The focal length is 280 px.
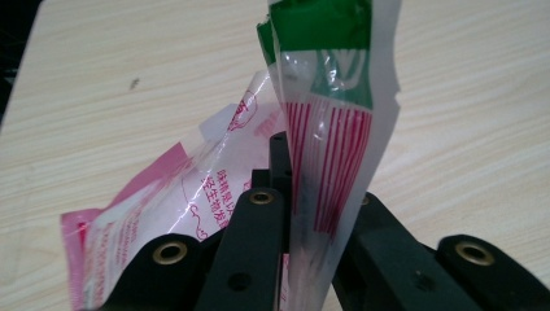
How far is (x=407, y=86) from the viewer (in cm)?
24.1

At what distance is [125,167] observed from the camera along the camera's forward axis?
20.7 centimetres

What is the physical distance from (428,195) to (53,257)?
24.2cm

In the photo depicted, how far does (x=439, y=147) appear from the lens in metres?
0.205

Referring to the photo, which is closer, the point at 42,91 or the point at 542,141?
the point at 542,141

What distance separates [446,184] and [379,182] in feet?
0.146

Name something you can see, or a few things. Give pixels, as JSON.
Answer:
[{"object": "clear plastic packet", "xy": [331, 130]}]

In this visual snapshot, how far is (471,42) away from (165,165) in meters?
0.302

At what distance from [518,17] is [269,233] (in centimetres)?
37.5

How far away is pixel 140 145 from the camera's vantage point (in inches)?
8.59

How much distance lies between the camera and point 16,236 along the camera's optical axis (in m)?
0.182

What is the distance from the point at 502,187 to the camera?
185mm

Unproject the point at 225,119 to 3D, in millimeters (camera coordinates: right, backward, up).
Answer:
(-39, -219, 28)

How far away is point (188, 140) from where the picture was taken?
0.217 metres

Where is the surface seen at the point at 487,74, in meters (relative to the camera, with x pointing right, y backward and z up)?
(0.186, -0.245, 0.072)

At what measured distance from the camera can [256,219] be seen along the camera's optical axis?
0.070 meters

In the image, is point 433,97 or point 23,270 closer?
point 23,270

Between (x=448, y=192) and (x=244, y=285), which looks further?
(x=448, y=192)
